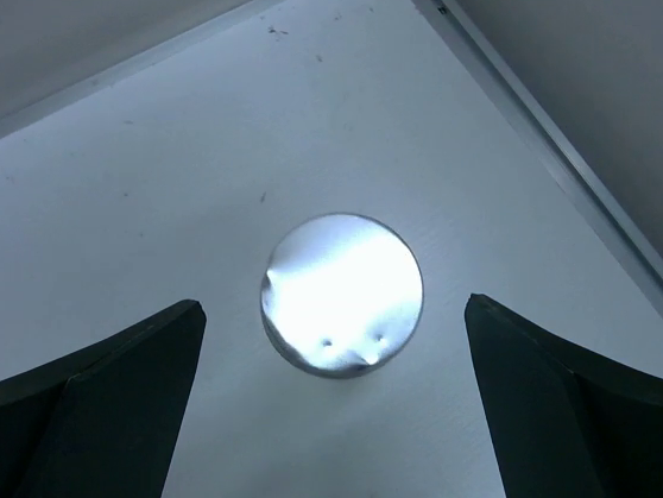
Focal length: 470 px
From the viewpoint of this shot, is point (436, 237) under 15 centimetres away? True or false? false
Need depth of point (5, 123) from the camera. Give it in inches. Roughly 13.8 inches.
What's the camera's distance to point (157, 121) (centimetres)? Point (157, 121) sits about 34.8 centimetres away.
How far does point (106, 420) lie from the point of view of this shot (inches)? 3.6 inches, roughly.
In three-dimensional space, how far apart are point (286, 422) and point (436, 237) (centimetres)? That's roughly 15.7 centimetres.
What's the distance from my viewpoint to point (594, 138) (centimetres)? Around 35.3 centimetres.
